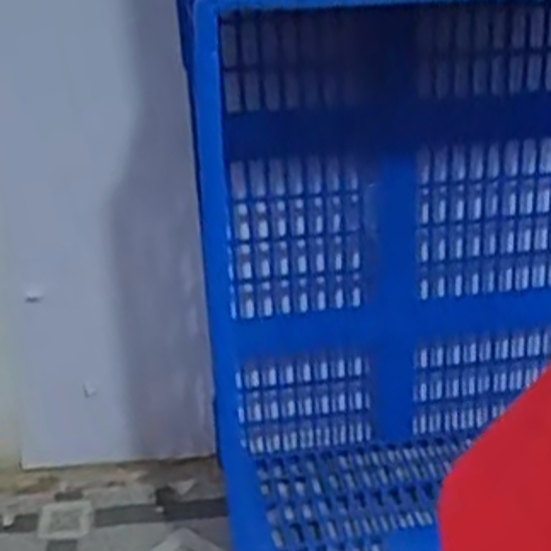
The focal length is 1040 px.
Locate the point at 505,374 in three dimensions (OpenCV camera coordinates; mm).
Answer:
(397, 170, 1759)

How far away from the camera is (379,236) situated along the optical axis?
168.5 cm

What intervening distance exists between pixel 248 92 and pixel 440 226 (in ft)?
1.30

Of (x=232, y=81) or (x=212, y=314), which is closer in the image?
(x=232, y=81)

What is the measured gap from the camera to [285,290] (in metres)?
1.67

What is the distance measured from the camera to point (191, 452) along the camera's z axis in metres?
1.80

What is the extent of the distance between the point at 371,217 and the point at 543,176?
29.0 cm

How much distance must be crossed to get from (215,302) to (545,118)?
0.60 meters

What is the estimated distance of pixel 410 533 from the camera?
1518mm

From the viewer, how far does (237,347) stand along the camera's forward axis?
1.68 meters

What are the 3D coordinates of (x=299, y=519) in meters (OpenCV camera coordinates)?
(0.036, 0.380, 1.589)

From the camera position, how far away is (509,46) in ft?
5.27

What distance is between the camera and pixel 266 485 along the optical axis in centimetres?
166.2

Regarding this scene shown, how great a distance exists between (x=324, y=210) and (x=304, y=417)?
1.149ft

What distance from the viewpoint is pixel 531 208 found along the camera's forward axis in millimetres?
1695

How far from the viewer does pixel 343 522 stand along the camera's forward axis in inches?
61.83

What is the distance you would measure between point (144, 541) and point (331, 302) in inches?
19.02

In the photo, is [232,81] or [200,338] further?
[200,338]

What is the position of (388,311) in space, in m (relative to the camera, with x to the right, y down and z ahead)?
(0.188, 0.060, 1.726)

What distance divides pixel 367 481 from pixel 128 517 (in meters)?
0.39
